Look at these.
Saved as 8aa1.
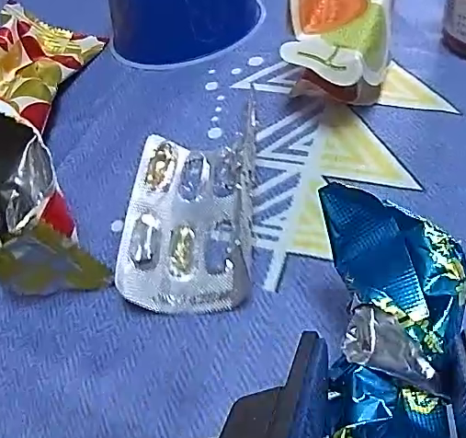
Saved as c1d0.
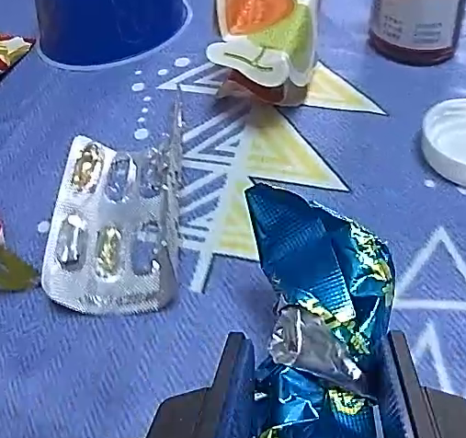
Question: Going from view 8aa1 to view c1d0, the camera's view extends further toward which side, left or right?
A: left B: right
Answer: B

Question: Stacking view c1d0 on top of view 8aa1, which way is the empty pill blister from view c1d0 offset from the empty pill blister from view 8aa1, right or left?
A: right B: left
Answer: B

